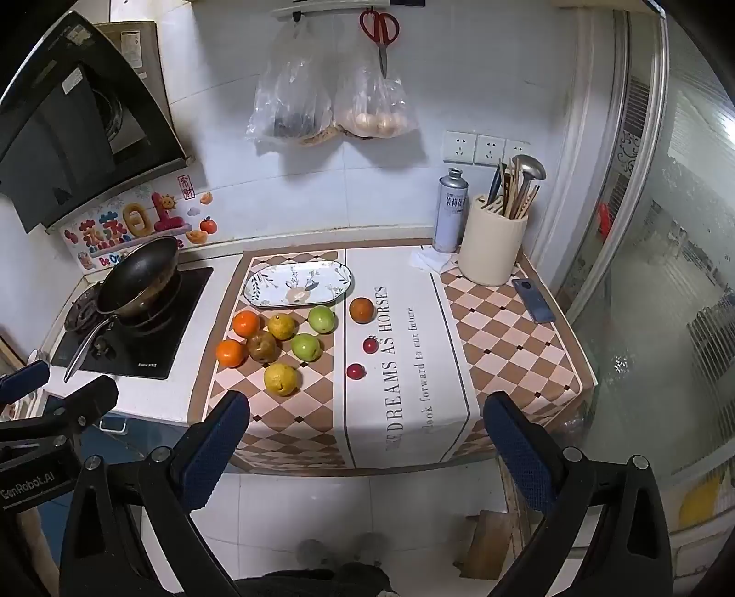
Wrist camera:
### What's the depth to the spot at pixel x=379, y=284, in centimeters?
roughly 70.8 cm

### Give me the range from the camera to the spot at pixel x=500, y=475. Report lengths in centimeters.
roughly 100.9 cm

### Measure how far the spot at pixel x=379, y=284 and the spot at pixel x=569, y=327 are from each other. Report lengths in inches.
roughly 20.0 in

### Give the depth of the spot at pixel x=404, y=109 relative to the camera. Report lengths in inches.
roughly 19.2 in

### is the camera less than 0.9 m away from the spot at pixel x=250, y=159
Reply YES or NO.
YES

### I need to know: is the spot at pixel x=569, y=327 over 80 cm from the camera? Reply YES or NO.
NO

